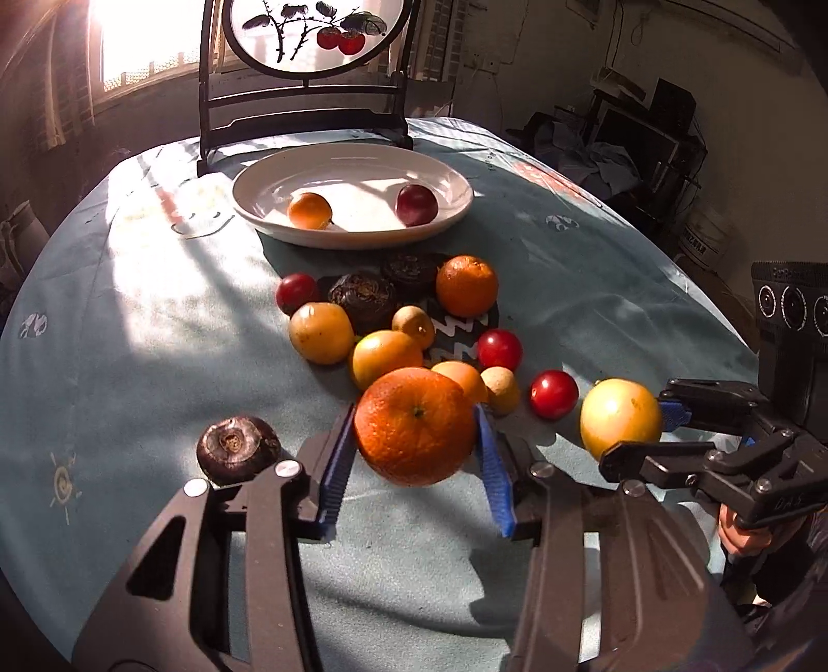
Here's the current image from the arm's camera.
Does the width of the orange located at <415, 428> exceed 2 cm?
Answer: Yes
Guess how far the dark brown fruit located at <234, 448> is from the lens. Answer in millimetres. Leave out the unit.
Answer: 121
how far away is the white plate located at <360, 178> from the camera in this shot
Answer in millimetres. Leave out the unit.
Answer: 356
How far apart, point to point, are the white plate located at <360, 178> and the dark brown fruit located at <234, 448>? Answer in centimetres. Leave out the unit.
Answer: 33.6
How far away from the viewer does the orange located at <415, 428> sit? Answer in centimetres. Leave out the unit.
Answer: 9.6
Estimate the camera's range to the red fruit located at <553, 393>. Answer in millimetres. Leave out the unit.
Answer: 169
